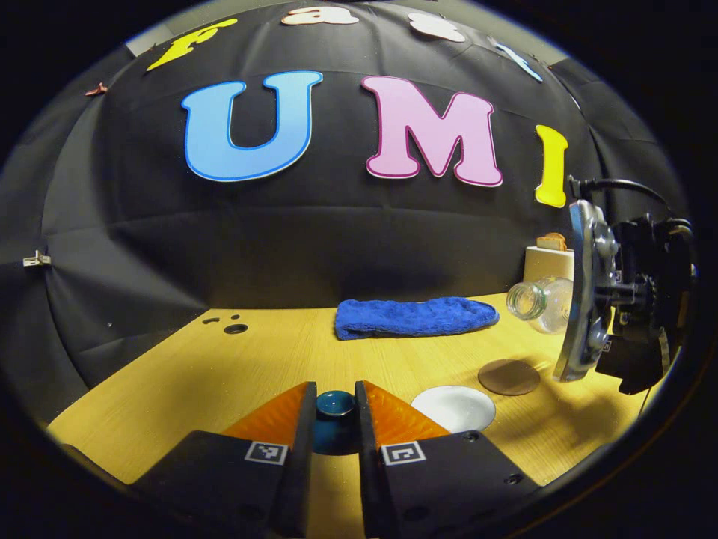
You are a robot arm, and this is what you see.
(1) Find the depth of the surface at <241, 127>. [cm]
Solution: 35.8
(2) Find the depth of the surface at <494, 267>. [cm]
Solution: 58.4
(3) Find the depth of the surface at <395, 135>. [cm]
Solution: 42.4
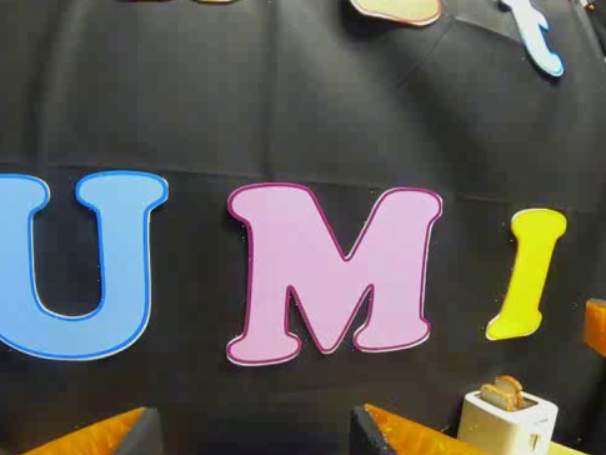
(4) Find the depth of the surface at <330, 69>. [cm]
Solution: 60.9
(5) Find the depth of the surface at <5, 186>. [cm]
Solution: 44.9
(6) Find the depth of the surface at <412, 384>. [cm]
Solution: 66.8
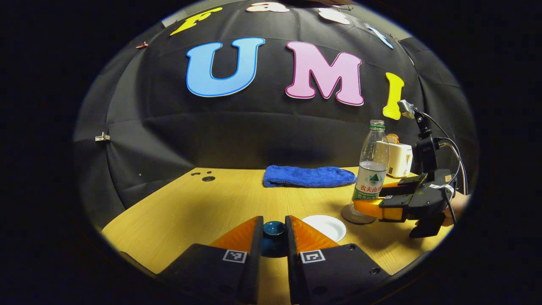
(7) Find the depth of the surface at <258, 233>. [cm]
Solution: 10.0
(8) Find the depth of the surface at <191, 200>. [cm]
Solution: 31.4
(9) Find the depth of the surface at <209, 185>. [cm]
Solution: 42.7
